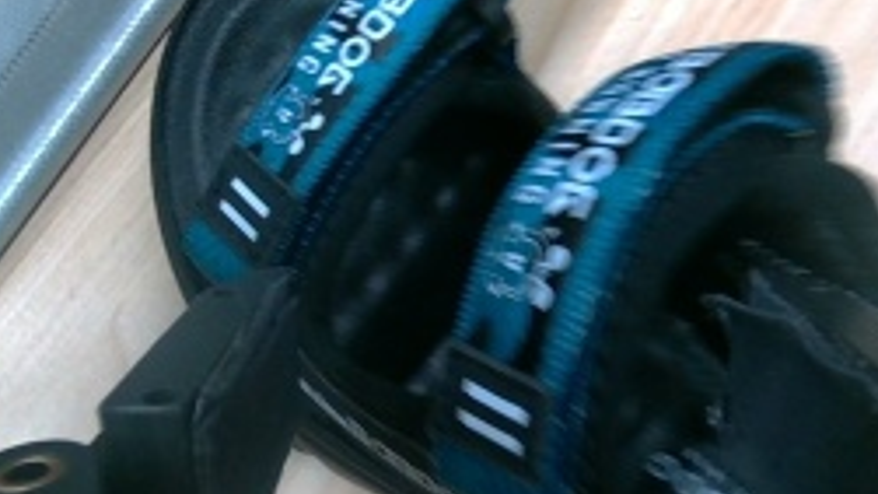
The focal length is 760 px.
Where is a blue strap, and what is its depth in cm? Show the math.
Position in the image: (659, 117)
Opposite edges: (455, 486), (741, 46)
Size in pixels = sqrt((741 - 455)^2 + (486 - 46)^2) = 525 px
Physical size ≈ 7.4 cm
Distance = focal length * physical size / size in pixels = 760 * 7.4 / 525 = 10.7 cm
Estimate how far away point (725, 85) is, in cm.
10.3
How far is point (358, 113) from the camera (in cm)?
11.9
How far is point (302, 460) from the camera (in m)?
0.164
